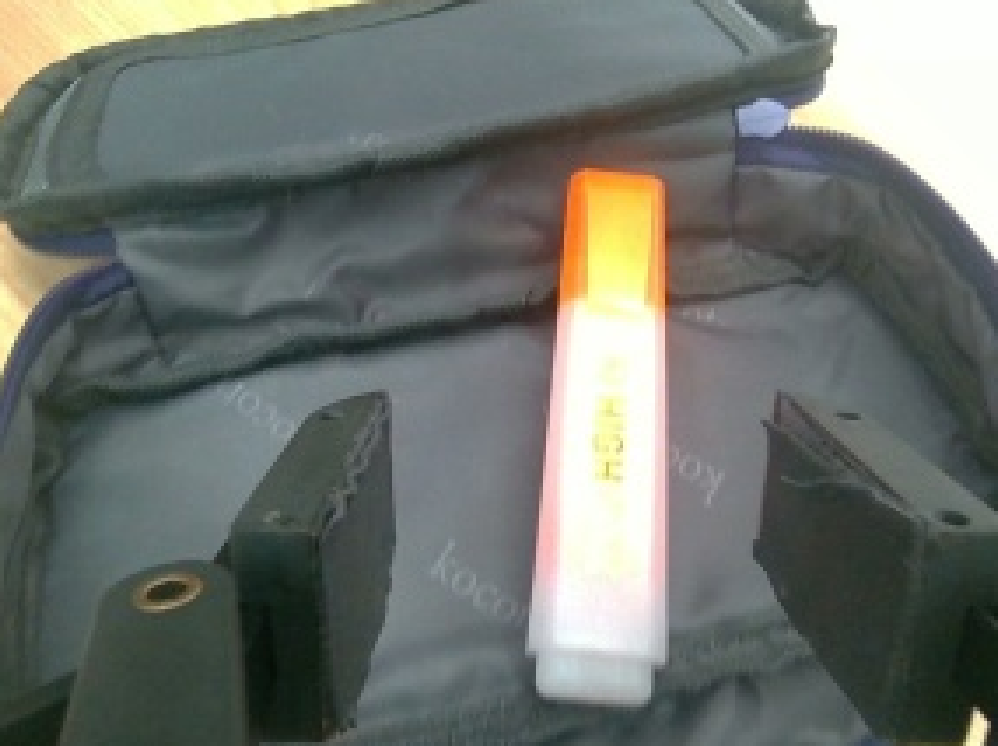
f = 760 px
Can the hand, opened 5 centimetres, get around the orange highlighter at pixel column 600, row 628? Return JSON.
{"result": true}
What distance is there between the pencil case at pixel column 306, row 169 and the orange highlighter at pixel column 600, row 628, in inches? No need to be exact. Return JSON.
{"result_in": 5}
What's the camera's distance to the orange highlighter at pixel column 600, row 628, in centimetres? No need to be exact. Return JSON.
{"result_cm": 14}
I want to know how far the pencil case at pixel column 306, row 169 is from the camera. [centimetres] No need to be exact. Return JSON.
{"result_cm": 18}
